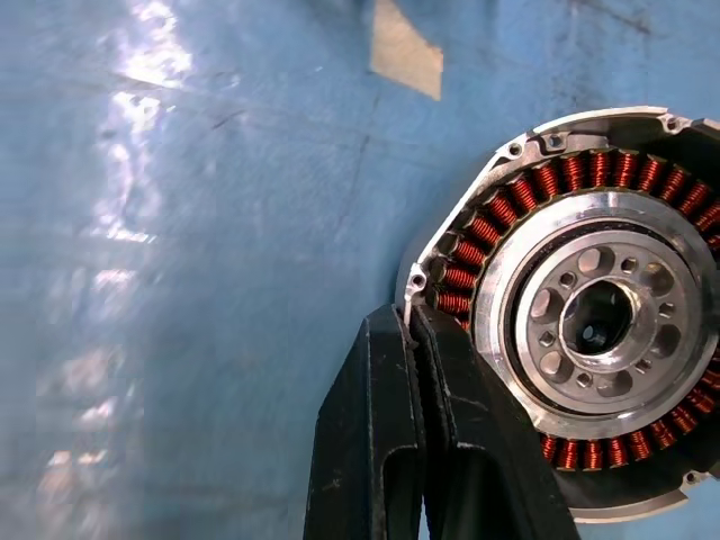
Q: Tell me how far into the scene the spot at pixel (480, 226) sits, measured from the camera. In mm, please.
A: 107 mm
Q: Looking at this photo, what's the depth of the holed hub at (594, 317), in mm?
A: 116 mm
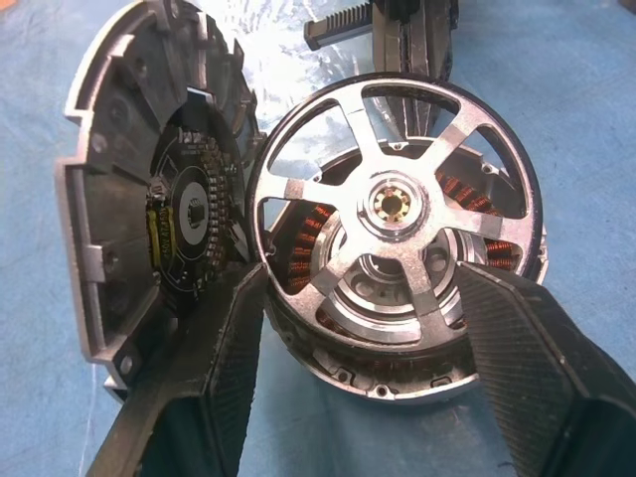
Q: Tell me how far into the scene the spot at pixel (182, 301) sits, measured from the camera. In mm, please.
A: 91 mm
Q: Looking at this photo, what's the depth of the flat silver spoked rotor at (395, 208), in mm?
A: 102 mm
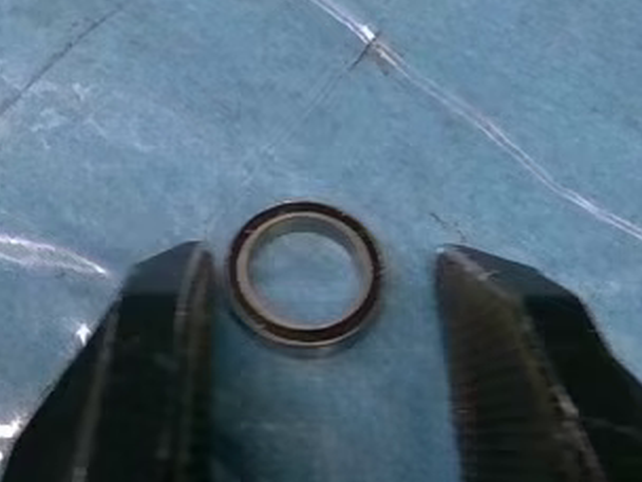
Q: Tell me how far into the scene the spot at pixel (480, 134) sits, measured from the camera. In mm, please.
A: 121 mm
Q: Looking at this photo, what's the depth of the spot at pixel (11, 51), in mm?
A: 122 mm
